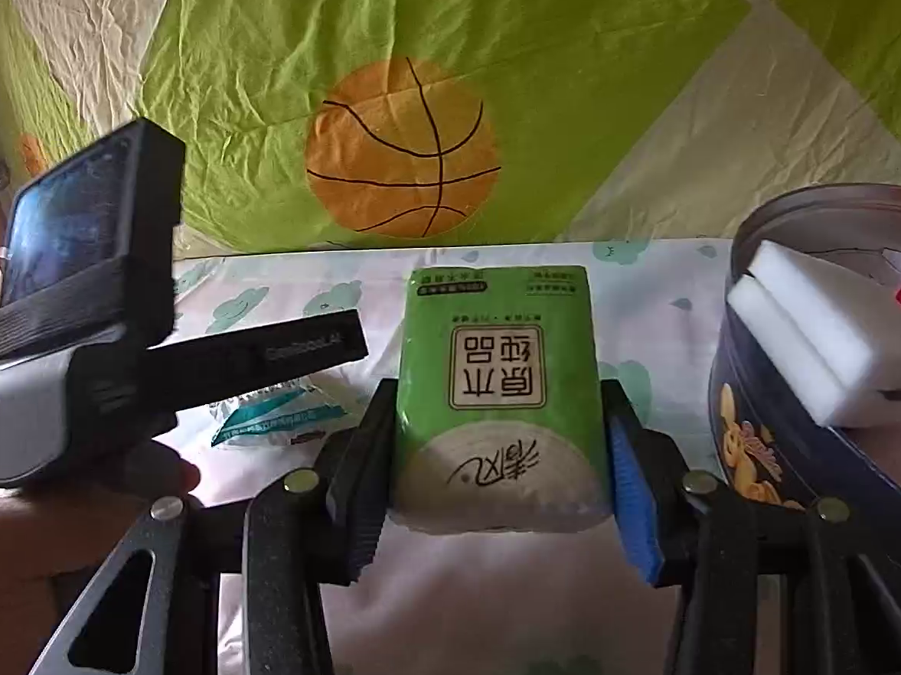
need width of the green tissue pack near <501, 442> Roughly 46 millimeters.
Report the depth value at the green tissue pack near <501, 442>. Roughly 96 millimeters.
